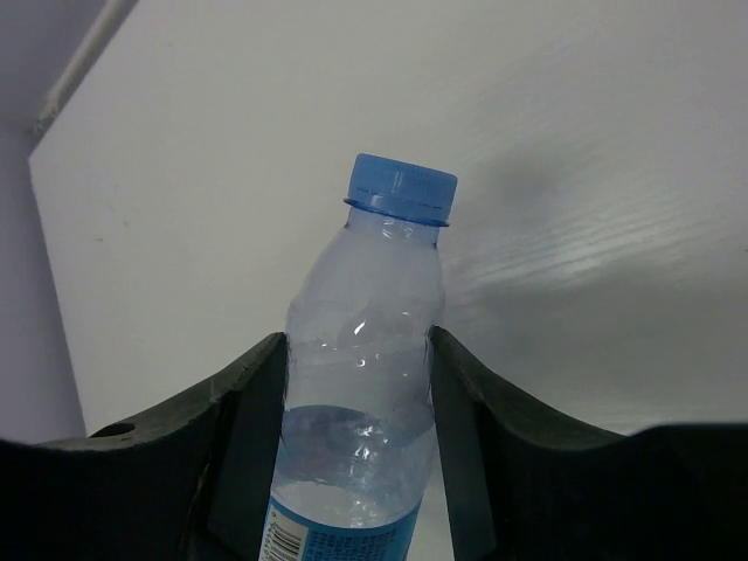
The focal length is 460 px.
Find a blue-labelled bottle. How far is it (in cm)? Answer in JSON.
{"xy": [357, 447], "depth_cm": 12.8}
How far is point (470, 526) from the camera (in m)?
0.089
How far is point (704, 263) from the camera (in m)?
0.136
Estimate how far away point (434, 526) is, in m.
0.203
